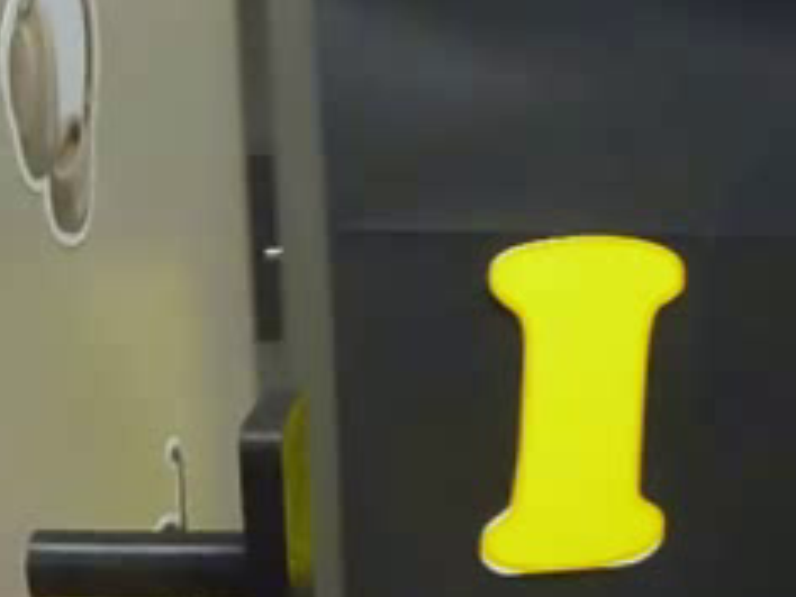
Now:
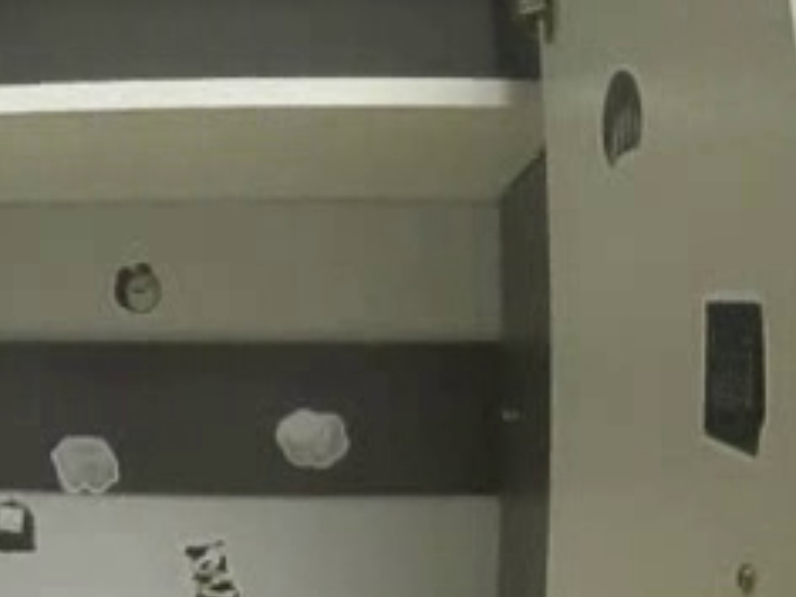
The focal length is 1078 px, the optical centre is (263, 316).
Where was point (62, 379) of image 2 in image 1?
out of view
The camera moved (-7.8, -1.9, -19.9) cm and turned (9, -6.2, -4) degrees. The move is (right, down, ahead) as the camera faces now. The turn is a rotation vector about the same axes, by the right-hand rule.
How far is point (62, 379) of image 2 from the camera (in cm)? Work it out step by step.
Match in image 1: out of view, so can't triangulate
Estimated depth ≈ 82.8 cm
